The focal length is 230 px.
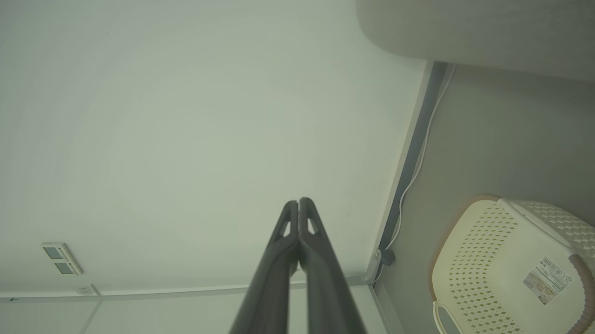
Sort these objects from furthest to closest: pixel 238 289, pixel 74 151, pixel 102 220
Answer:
pixel 238 289, pixel 102 220, pixel 74 151

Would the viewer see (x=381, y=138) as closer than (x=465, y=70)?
No

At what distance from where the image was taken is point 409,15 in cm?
26.0

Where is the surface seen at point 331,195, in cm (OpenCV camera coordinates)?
(13.7, 4.4, 86.9)

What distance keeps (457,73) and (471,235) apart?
45.9 cm

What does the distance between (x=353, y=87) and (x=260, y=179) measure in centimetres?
42.2

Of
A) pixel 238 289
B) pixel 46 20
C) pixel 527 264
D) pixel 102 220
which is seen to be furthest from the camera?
pixel 238 289

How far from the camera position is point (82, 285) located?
94.8 centimetres

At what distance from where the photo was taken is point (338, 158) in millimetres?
798

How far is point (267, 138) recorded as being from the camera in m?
0.73

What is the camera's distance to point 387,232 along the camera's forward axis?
993 mm

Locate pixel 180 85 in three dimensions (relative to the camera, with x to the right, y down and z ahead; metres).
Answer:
(-0.315, -0.268, 0.622)

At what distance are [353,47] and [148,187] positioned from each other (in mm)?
773

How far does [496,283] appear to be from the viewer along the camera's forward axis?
19.73 inches

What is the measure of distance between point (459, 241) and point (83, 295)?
1.46m

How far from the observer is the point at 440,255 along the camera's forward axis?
0.50 metres

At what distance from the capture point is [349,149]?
78.7cm

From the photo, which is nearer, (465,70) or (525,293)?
(525,293)

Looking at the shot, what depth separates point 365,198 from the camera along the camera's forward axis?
2.956ft

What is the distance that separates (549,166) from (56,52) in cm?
113.2

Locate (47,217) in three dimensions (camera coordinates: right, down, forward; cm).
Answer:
(-88.2, 12.5, 77.3)

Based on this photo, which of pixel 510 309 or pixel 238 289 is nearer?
pixel 510 309

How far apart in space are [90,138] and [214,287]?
0.76 metres
